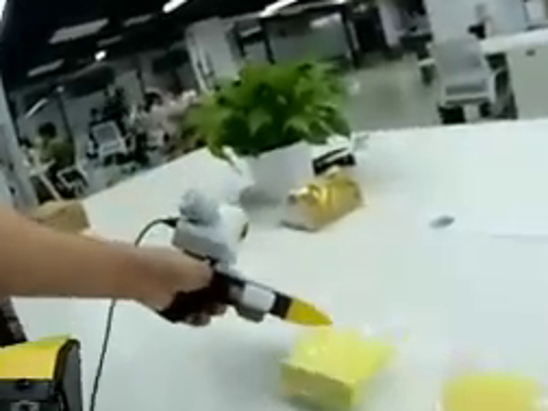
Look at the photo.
Q: Claim one says the yellow silicone block at <327, 368> is the smaller object; claim two says the plant is the smaller object. Which is right, claim two or claim one?
A: claim one
Q: If this scene were split into depth-ordered layers for compositing, would the layer for the yellow silicone block at <327, 368> sit below the layer for the plant?
A: no
Q: A shout from the camera bounces off each object. Which of the yellow silicone block at <327, 368> or the plant sends its echo back quicker?
A: the yellow silicone block
